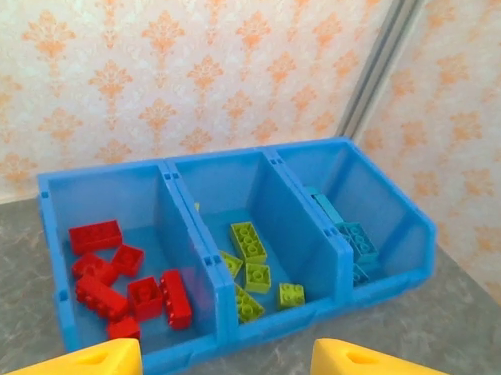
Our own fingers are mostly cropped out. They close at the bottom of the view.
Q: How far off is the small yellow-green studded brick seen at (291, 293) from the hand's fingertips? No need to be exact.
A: About 42 centimeters.
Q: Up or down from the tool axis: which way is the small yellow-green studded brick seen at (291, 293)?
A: Down.
